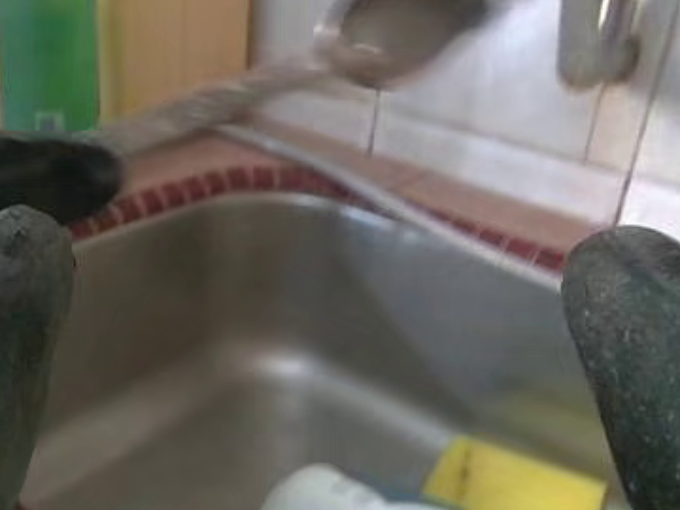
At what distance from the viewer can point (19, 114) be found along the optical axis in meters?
0.430

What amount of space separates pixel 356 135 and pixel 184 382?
23.2 centimetres

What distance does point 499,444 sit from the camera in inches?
19.62

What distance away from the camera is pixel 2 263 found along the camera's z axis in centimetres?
7.7

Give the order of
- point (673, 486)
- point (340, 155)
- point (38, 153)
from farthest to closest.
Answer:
point (340, 155) → point (38, 153) → point (673, 486)

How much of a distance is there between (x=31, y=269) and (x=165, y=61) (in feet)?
1.574

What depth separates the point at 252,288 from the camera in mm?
541

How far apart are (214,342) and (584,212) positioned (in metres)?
0.266

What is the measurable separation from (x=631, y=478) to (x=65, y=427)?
425 millimetres

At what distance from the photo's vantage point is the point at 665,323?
8.1 cm

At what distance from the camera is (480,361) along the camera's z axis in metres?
0.490

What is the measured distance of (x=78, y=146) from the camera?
0.577 ft

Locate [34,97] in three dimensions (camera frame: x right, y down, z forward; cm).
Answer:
(-17.8, -9.2, 42.4)

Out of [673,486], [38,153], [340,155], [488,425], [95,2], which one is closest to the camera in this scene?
[673,486]

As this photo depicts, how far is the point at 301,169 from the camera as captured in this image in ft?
1.810

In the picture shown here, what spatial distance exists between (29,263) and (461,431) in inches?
17.89

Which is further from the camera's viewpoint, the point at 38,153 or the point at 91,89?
the point at 91,89

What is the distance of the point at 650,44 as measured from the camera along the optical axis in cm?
46.8

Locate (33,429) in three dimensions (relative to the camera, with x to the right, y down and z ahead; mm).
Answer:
(-34, 19, 83)

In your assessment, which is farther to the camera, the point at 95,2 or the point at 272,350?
the point at 272,350

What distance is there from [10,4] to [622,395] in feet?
1.355

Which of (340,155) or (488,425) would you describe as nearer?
(488,425)

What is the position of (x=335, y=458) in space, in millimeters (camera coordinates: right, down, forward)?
(-5, 132, 510)
